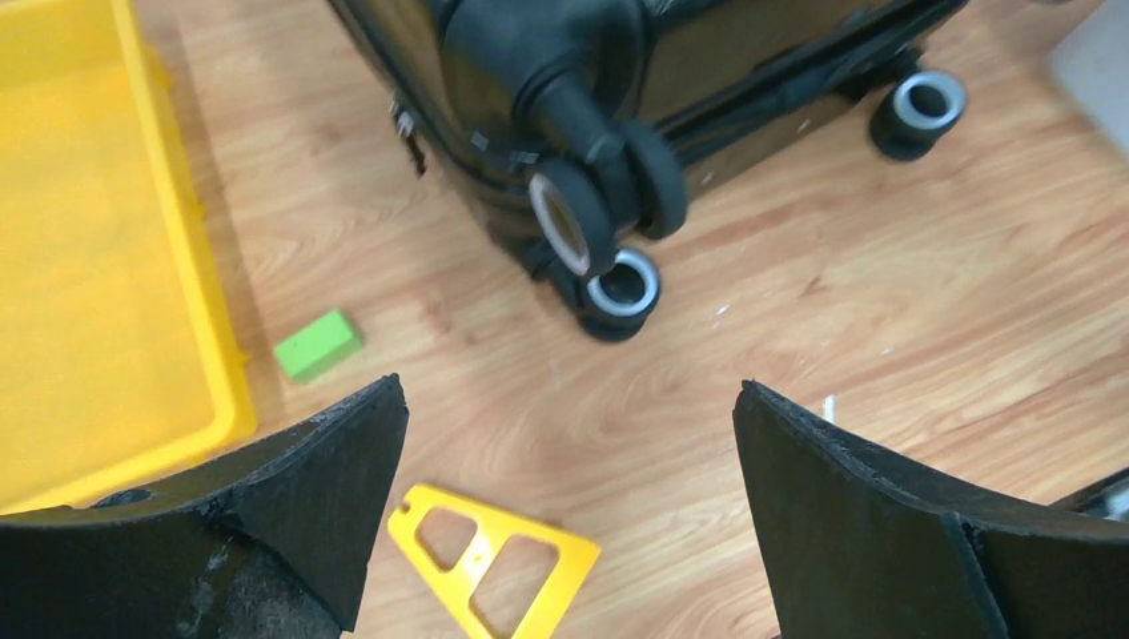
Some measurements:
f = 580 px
### If the camera were focused on the small green block @ (316, 349), would switching to the luggage mean focusing farther away?
A) yes B) no
B

### Suppose a lens blur is added that grows stronger with distance from the camera. Which of the luggage or the black caster wheel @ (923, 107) would be less blurred?
A) the luggage B) the black caster wheel
A

### If this picture were rotated 180 degrees, would the small green block @ (316, 349) end up to the right or left of the luggage?
A) left B) right
B

### With a horizontal ruler's zero at the left edge of the photo, which has the larger reading, the black caster wheel or the luggage?
A) the black caster wheel B) the luggage
A

### Does moving the black caster wheel a short way to the left in the image take it farther from the small green block @ (316, 349)?
A) no B) yes
A

